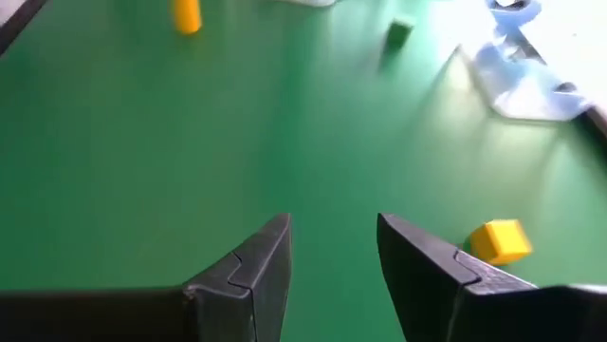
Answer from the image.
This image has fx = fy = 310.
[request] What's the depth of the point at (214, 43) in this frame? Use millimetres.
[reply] 414 millimetres
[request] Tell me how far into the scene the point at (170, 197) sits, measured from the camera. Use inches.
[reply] 10.9 inches
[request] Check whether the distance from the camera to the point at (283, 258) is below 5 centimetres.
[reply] no
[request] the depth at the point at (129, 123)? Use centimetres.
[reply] 31.8 centimetres
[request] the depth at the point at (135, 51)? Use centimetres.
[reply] 38.1 centimetres
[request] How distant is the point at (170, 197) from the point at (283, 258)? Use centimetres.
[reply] 22.4 centimetres
